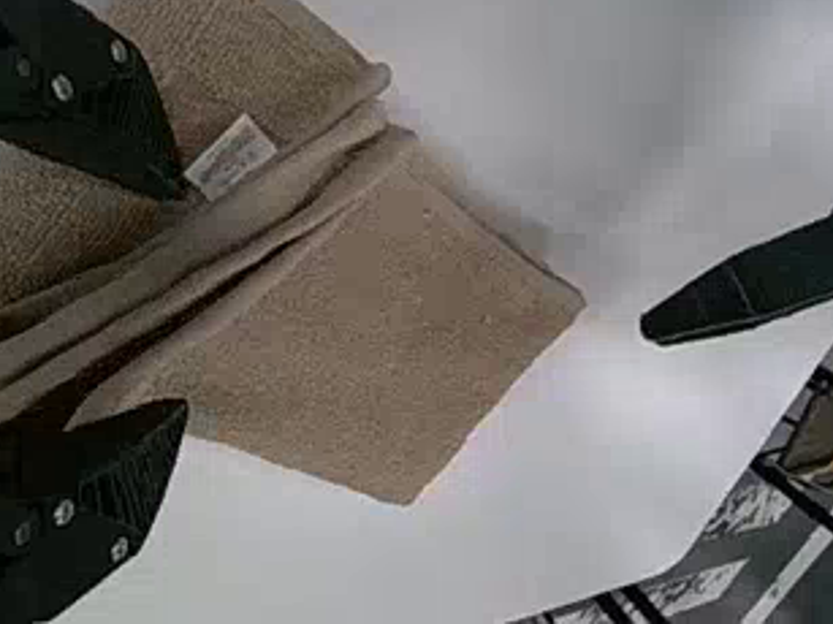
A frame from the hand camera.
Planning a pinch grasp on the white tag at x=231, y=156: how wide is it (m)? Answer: The estimated width of the white tag at x=231, y=156 is 0.017 m.
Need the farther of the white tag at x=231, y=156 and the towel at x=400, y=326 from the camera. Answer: Depth comparison of the white tag at x=231, y=156 and the towel at x=400, y=326: the farther is the towel.
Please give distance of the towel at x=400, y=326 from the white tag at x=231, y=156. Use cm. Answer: A straight line from the towel at x=400, y=326 to the white tag at x=231, y=156 would be 12.5 cm long.
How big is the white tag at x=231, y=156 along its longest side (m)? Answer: End to end, the white tag at x=231, y=156 spans about 0.035 m.
